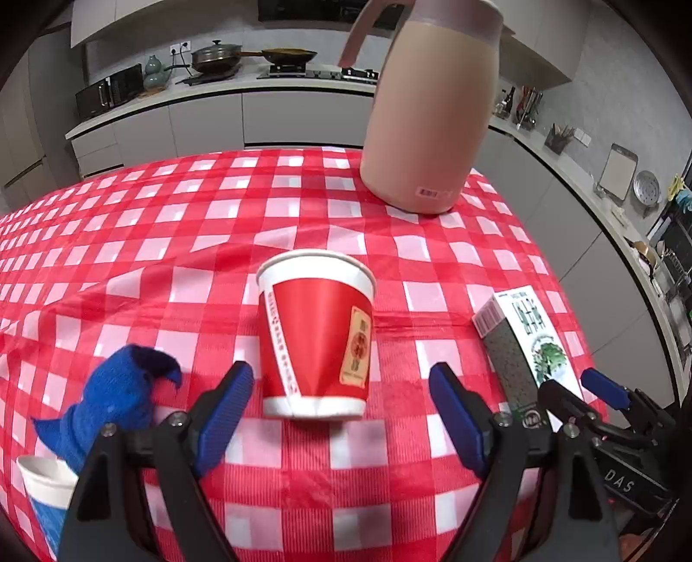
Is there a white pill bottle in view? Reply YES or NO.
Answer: NO
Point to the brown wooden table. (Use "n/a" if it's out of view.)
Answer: n/a
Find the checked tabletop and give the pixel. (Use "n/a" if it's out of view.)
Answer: 173,242
